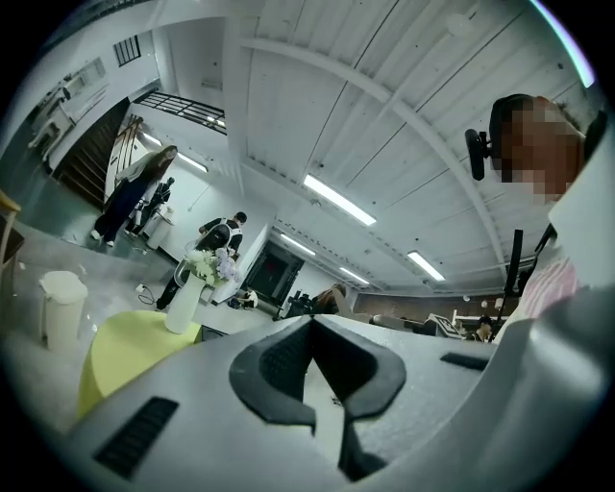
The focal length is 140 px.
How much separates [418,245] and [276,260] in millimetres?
4818

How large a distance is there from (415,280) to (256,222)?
16.887ft

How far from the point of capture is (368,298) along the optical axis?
5988 millimetres

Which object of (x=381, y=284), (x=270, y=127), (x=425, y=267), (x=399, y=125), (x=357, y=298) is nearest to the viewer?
(x=399, y=125)

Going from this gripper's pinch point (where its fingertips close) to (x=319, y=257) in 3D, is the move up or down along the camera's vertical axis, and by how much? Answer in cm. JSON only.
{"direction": "down", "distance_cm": 38.7}

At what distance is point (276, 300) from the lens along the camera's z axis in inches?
209.96

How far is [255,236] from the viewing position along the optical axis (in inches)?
145.79

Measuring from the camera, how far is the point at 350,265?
5169mm

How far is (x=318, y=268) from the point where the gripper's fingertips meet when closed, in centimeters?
571.7

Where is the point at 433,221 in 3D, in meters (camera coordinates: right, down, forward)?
(2.116, -0.405, 2.023)

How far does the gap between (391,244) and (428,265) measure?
94.7 centimetres

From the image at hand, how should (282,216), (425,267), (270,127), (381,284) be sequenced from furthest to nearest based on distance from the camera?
(381,284) → (282,216) → (425,267) → (270,127)

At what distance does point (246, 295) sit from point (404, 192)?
4.953 m

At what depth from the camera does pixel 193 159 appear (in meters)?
2.994

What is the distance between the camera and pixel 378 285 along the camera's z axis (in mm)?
5275

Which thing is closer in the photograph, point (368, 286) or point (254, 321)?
point (254, 321)

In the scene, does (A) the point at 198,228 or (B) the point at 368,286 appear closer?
(A) the point at 198,228

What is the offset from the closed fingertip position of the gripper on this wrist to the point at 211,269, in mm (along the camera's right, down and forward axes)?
(-398, 44, 399)

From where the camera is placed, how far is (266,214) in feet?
13.048

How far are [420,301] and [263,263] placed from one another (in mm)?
5816

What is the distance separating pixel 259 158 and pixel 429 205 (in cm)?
318.7

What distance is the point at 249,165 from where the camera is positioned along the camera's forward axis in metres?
2.649

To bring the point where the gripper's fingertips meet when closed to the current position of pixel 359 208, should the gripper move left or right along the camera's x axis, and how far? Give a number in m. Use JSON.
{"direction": "right", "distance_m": 0.743}

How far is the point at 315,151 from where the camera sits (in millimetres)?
2013

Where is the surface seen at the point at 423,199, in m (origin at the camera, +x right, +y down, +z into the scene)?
(1.725, -0.699, 1.828)

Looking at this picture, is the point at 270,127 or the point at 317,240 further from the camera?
the point at 317,240

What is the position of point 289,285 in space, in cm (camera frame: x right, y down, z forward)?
(-77.5, 156.5, 541.2)
